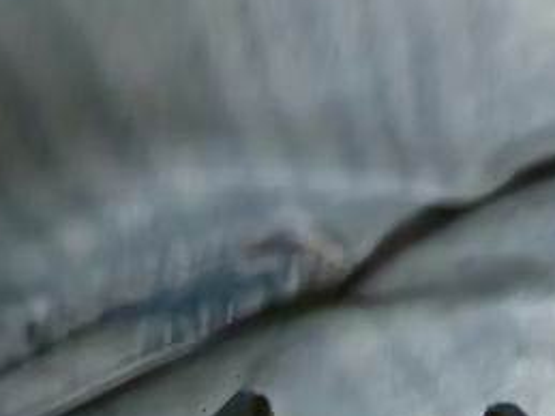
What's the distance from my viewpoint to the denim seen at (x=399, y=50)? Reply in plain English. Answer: The image puts the denim seen at (x=399, y=50) at a depth of 24.0 centimeters.
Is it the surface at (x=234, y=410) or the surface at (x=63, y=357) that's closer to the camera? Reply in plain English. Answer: Measured from the camera, the closer of the surface at (x=234, y=410) and the surface at (x=63, y=357) is the surface at (x=234, y=410).
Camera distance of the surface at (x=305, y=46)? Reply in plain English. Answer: The distance from the camera to the surface at (x=305, y=46) is 23.2 centimeters.
